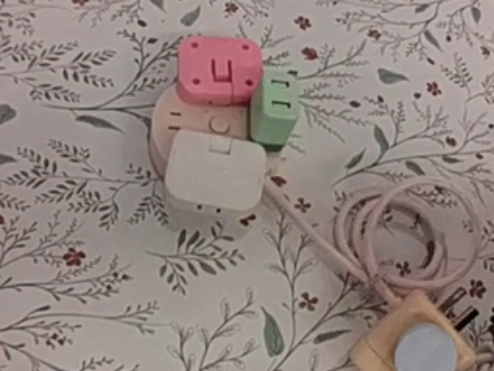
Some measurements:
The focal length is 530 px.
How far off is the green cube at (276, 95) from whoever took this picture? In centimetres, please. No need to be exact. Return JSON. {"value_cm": 38}
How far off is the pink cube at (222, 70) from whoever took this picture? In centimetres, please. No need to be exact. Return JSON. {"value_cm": 39}
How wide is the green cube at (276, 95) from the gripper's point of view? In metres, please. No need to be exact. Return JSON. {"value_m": 0.03}
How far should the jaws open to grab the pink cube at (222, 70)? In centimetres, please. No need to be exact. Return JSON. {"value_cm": 6}
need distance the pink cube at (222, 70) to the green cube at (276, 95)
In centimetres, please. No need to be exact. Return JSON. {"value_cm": 5}
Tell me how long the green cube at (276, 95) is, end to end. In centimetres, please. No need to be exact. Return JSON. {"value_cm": 6}
